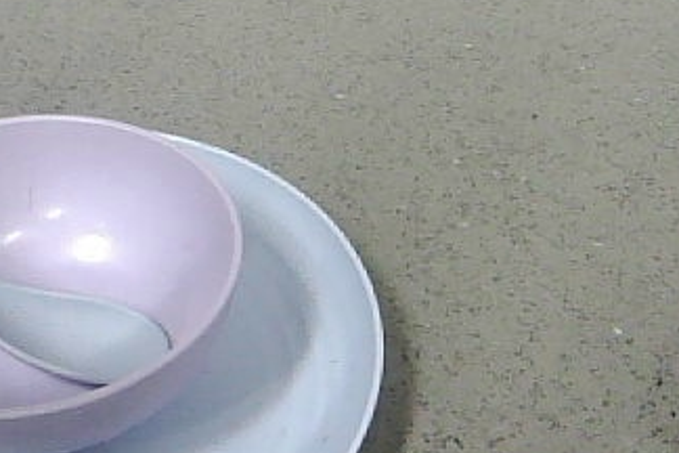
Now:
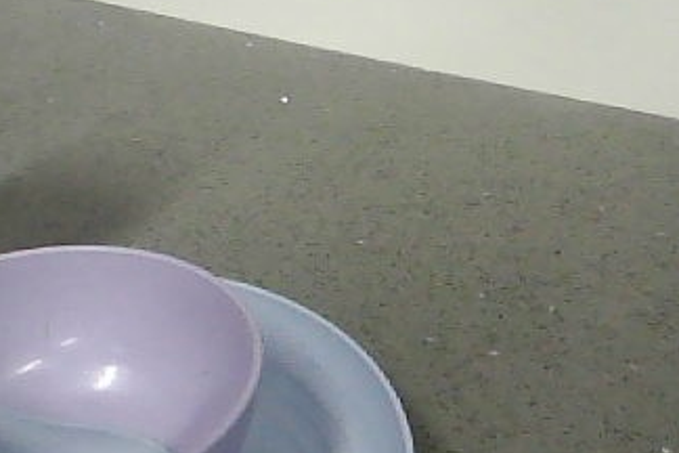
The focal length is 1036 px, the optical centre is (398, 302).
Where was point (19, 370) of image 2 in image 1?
[5, 238]
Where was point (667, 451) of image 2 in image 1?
[619, 332]
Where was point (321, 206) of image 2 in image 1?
[301, 52]
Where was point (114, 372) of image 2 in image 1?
[98, 242]
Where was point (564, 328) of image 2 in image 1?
[534, 200]
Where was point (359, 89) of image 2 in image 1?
out of view
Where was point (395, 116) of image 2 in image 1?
out of view
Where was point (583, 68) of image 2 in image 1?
out of view
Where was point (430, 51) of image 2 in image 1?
out of view
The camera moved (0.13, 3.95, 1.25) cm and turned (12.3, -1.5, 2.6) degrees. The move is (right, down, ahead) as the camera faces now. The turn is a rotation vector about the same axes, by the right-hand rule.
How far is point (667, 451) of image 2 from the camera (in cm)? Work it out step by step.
Same point in image 1: (619, 332)
Lens distortion: small
Without the rotation = (619, 332) rotated by (-12.3, 1.5, -2.6) degrees = (661, 549)
Disparity in y = 549 − 451 = 98 px
Pixels from centre = 549 − 302 = 247 px
Depth = (focal length × move down − pixels from centre × move ahead) ÷ disparity = (1036 × 3.95 − 247 × 1.25) ÷ 98 = (4092.2 − 308.75) ÷ 98 = 3783.45 ÷ 98 = 38.6 cm
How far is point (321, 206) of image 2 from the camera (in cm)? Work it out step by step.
Same point in image 1: (301, 52)
Lens distortion: small
Without the rotation = (301, 52) rotated by (-12.3, 1.5, -2.6) degrees = (325, 283)
Disparity in y = 283 − 206 = 77 px
Pixels from centre = 283 − 302 = -19 px
Depth = (focal length × move down − pixels from centre × move ahead) ÷ disparity = (1036 × 3.95 − (-19) × 1.25) ÷ 77 = (4092.2 − (-23.75)) ÷ 77 = 4115.95 ÷ 77 = 53.5 cm
